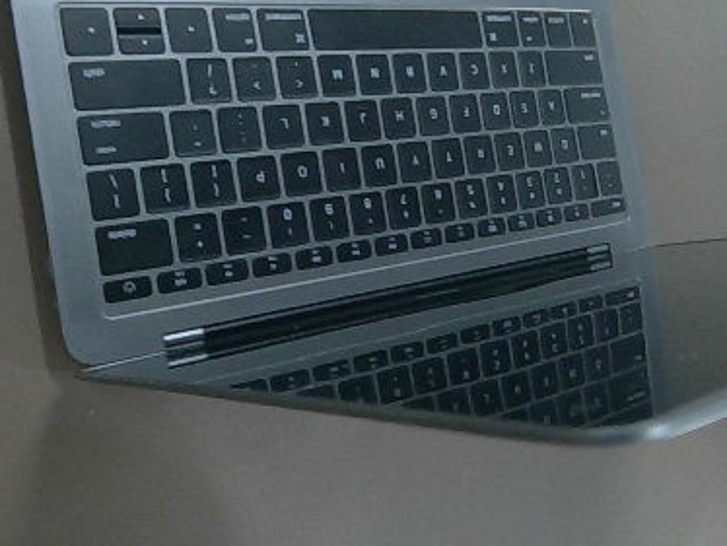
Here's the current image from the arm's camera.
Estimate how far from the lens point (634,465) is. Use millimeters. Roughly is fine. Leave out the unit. 458
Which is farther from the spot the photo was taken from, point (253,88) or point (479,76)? point (479,76)
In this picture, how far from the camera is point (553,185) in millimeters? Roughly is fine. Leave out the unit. 427
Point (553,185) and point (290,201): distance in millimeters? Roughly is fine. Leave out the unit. 146
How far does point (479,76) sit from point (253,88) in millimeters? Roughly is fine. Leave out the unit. 118
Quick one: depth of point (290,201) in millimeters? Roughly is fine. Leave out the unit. 339
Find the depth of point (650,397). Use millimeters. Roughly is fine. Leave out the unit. 136
